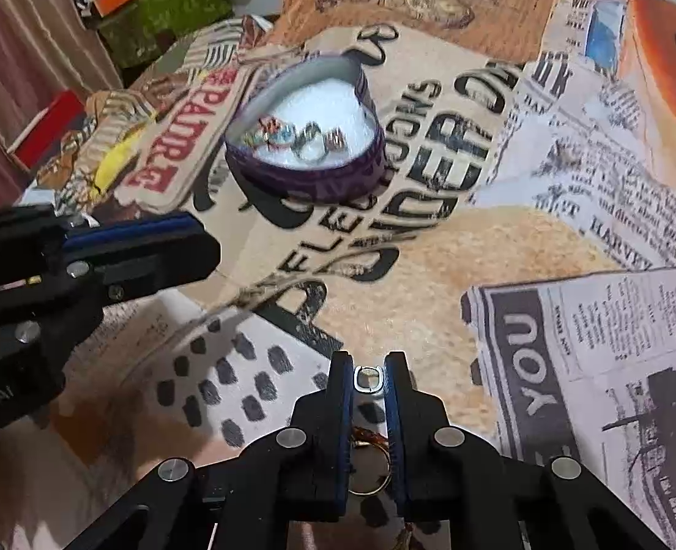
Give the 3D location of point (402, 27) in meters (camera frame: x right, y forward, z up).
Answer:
(0.061, 0.317, 0.247)

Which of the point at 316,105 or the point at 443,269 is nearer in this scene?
the point at 443,269

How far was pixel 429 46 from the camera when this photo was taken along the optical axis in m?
0.29

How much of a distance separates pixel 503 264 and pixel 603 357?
6.3 centimetres

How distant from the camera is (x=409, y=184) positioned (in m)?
0.22

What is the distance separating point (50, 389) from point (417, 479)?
85mm

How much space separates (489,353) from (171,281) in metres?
0.12

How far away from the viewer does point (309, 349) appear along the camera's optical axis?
0.465 feet

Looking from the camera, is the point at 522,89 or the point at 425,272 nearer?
the point at 425,272

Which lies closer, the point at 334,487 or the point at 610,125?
the point at 334,487

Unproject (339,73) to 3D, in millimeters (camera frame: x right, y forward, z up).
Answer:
(0, 233, 138)

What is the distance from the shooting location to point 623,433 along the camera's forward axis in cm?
11.2

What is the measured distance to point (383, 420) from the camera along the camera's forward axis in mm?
125

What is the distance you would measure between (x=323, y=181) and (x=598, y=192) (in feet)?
0.51

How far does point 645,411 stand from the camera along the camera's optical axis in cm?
11.9

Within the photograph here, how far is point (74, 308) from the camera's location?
8.2cm

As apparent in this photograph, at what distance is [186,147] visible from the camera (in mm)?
262

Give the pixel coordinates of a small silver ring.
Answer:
[369,378]
